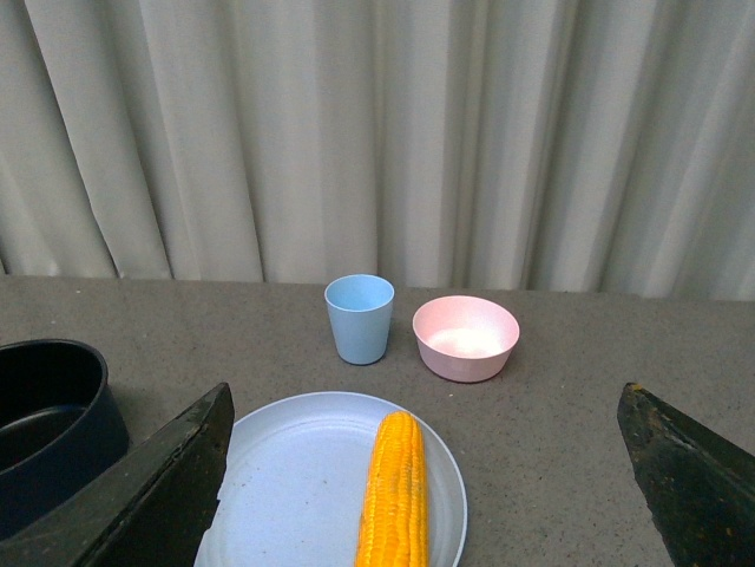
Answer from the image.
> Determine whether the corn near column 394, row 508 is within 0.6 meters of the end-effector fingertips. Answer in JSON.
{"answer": true}
